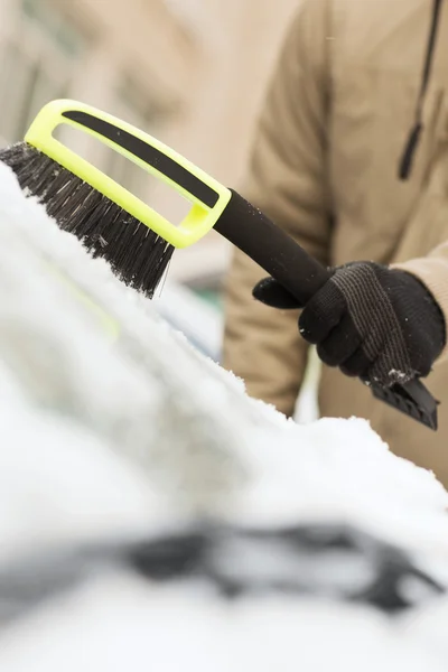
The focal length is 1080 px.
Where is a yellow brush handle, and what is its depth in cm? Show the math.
Pixel: (141, 156)
Opposite edges: (38, 113), (217, 218)
Size in pixels = √((217 - 38)² + (218 - 113)²) = 208 px
Real size ≈ 18.5 cm
Depth = focal length · real size / size in pixels = 1080 · 18.5 / 208 = 96.1 cm
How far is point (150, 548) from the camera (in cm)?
73.7
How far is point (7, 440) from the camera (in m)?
0.73
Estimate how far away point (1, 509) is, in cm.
71.2
